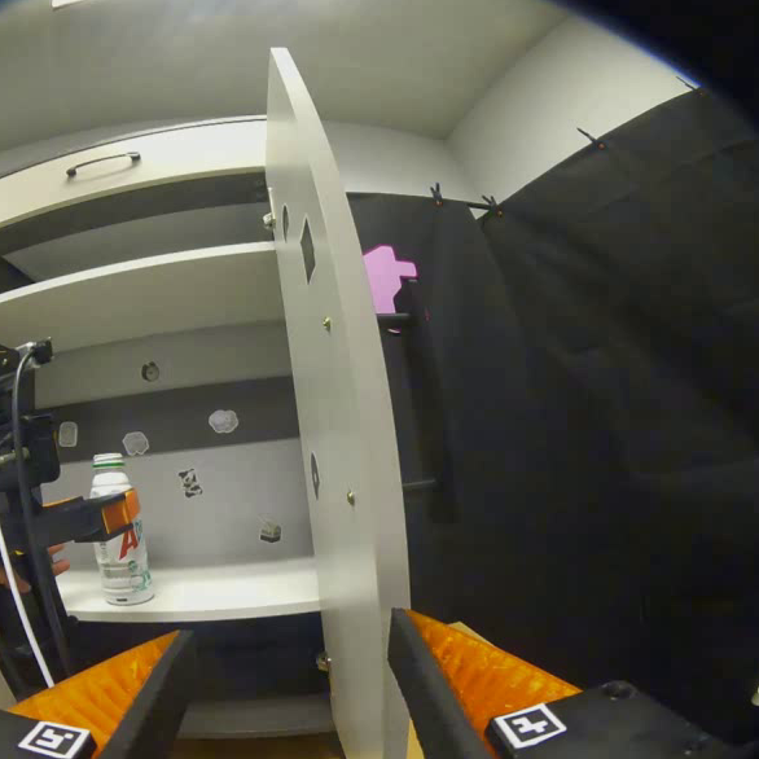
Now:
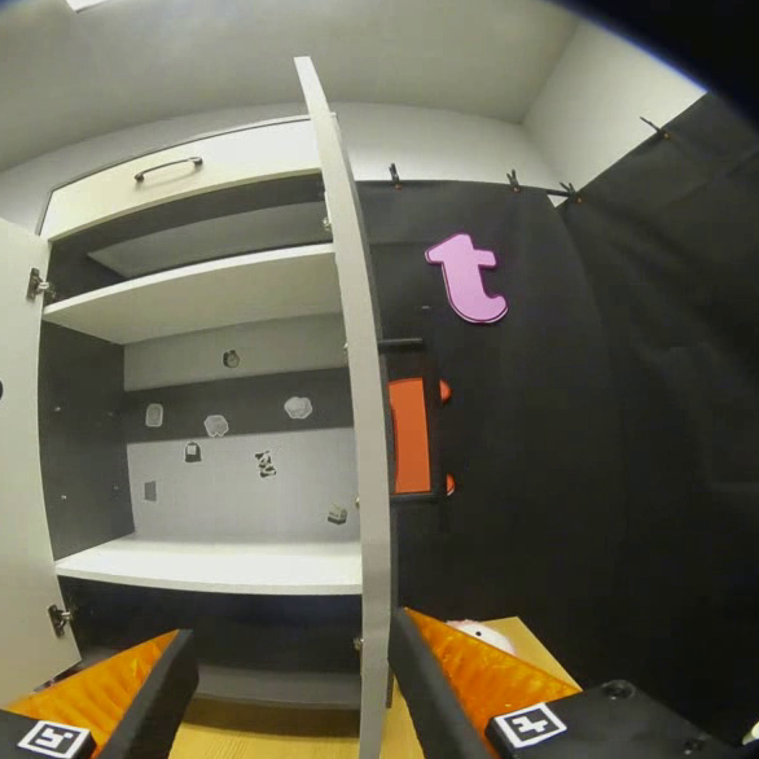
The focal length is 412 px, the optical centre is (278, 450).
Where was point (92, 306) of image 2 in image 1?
[7, 308]
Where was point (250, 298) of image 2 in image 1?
[175, 302]
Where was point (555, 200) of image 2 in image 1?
[476, 212]
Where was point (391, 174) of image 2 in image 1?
hidden
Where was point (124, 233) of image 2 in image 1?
[46, 233]
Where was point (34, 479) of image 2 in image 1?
out of view
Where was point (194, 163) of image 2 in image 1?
[132, 158]
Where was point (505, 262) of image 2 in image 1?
[426, 273]
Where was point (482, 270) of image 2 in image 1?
[403, 280]
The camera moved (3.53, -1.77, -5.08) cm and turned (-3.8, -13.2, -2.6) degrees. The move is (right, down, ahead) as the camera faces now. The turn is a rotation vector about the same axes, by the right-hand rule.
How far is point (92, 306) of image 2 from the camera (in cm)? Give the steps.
Same point in image 1: (7, 308)
Lens distortion: too large to triangulate
Depth: about 56.4 cm
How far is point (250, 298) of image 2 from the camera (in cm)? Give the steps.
Same point in image 1: (175, 302)
Lens distortion: too large to triangulate
Depth: about 62.2 cm
